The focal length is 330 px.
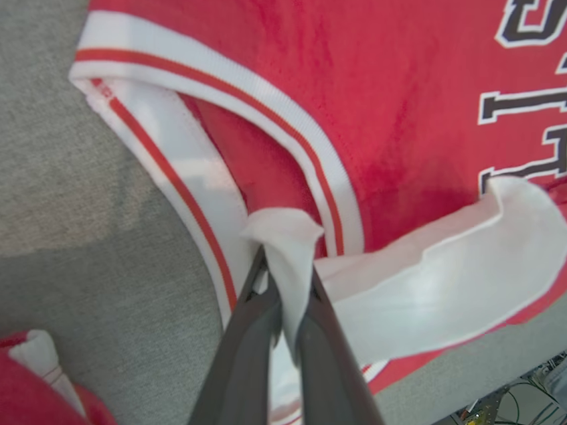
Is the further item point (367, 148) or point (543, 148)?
point (543, 148)

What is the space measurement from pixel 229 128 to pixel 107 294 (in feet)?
0.257

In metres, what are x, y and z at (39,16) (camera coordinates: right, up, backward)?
(-0.073, 0.059, -0.098)

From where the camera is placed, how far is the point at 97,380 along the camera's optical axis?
0.133 meters

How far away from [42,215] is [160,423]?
0.111 m

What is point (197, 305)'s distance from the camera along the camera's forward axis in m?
0.138

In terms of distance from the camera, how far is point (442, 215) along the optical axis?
0.160m

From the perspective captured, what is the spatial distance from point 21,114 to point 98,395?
0.375 feet

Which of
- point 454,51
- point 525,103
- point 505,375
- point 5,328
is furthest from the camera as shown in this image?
point 505,375

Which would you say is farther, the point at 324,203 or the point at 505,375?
the point at 505,375

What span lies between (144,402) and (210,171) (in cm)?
11.0

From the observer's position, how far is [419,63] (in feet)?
0.439

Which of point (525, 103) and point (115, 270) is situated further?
point (525, 103)

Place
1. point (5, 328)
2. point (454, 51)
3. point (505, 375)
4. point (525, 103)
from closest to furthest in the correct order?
point (5, 328)
point (454, 51)
point (525, 103)
point (505, 375)

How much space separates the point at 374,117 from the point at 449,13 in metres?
0.052

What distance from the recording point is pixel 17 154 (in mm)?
104

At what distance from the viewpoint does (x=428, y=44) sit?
13.2cm

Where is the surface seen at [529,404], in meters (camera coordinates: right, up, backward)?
(0.617, -0.481, -0.755)

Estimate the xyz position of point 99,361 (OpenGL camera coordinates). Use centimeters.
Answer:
(-7.5, -6.1, -13.1)

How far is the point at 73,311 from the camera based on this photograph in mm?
122

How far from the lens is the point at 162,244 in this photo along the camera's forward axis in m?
0.126

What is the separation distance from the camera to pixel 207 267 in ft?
0.437

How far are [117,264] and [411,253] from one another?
0.117m
